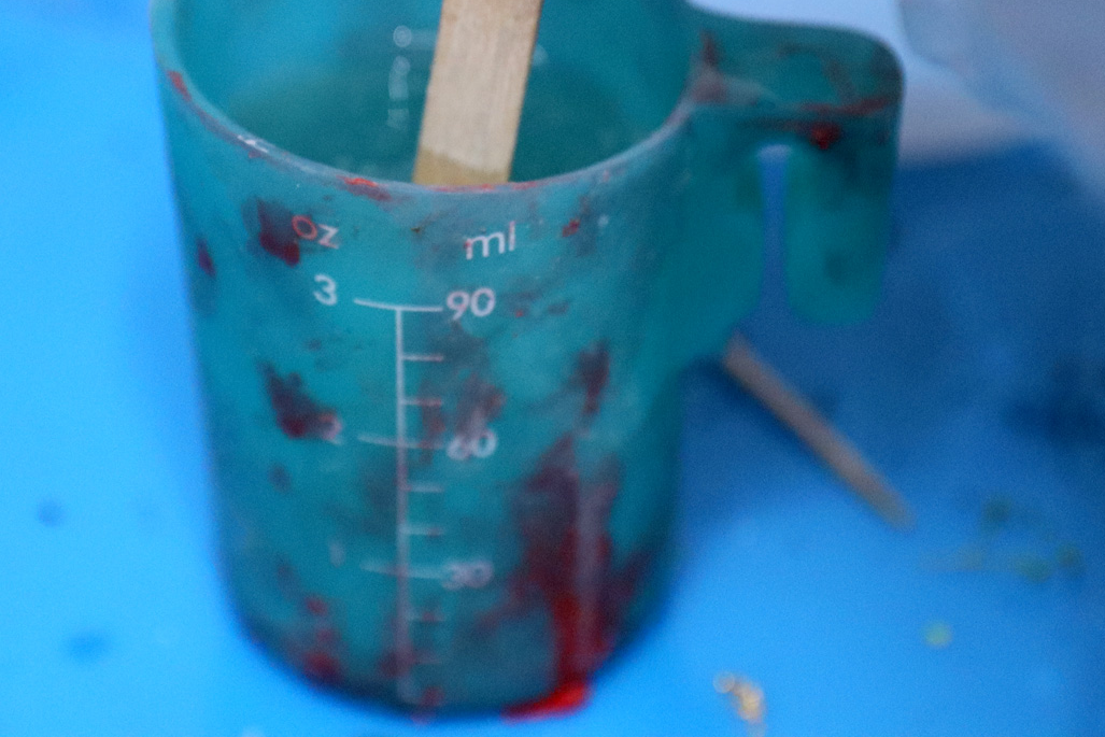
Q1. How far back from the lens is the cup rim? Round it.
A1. 9in

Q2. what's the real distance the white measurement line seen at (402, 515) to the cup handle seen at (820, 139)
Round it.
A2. 2in

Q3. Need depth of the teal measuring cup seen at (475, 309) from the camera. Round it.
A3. 9in

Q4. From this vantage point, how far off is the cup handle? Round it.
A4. 10in

